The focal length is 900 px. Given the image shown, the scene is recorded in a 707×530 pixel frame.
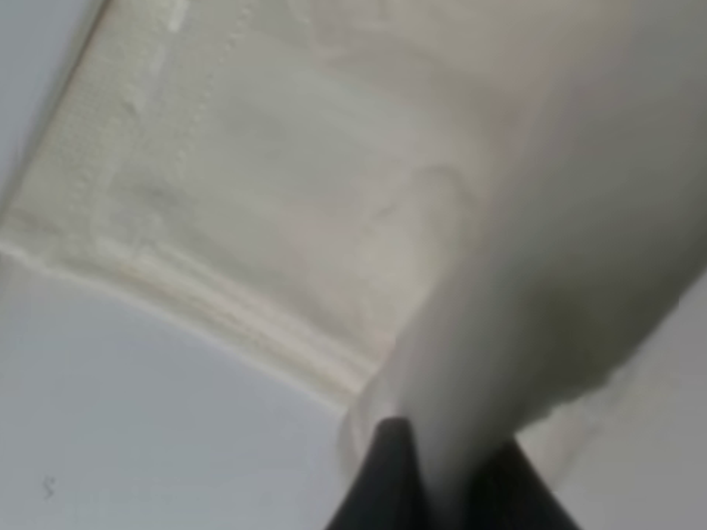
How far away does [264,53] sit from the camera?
0.687 ft

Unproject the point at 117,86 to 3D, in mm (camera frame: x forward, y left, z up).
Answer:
(216, 56, 43)

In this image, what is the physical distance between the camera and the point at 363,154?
206 millimetres

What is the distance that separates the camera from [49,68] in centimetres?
21.9

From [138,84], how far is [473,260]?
3.53 inches

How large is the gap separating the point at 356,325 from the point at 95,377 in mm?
64

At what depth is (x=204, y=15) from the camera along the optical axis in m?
0.21

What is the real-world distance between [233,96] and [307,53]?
0.02 meters

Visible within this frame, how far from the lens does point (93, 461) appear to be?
0.719ft

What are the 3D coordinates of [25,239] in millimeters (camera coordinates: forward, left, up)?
(222, 79, 6)

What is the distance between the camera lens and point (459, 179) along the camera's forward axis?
20.3 centimetres

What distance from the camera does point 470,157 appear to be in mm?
203

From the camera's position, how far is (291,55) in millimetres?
208

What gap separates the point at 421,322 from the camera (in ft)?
0.67

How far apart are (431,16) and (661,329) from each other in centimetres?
8.7

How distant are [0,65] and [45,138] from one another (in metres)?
0.02

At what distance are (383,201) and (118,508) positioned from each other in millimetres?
95

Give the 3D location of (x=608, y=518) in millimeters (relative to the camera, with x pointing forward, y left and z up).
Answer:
(198, -56, -55)
